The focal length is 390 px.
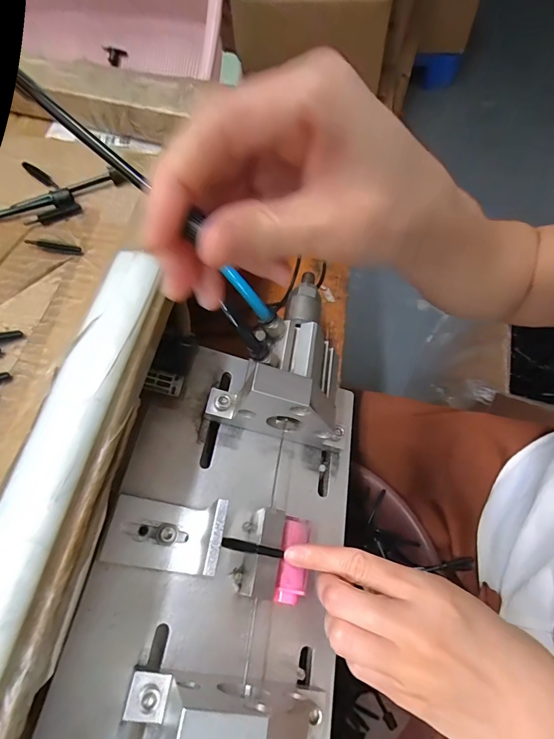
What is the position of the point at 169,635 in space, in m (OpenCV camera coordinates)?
(-0.062, 0.153, 0.225)

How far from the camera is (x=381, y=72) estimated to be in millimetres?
1243

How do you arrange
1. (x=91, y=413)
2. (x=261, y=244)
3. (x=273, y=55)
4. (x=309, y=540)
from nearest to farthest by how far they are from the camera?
(x=261, y=244) < (x=91, y=413) < (x=309, y=540) < (x=273, y=55)

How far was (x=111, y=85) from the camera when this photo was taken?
27.1 centimetres

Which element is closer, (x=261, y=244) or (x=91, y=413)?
(x=261, y=244)

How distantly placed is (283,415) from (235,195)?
146 mm

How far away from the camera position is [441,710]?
0.189 meters

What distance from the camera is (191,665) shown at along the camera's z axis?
0.727ft

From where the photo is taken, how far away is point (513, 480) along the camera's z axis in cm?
40.0

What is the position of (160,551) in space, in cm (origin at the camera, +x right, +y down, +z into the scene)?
(-7.1, 11.0, 23.7)

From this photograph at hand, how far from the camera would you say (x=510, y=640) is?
194 millimetres

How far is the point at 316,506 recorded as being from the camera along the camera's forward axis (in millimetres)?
284

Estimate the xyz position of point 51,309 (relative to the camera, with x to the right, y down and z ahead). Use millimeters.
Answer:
(-124, -33, 215)

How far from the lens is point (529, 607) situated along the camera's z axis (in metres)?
0.307

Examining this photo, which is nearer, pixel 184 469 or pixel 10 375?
pixel 10 375

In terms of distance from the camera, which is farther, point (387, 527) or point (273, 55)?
point (273, 55)

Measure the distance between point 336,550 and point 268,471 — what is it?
7.6 cm

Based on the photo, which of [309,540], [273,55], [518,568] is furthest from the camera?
[273,55]

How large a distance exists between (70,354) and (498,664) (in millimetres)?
250

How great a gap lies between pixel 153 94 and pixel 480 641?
0.378 meters

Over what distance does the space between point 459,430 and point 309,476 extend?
9.61 inches

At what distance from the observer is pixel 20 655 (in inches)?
5.75

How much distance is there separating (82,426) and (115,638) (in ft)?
0.435
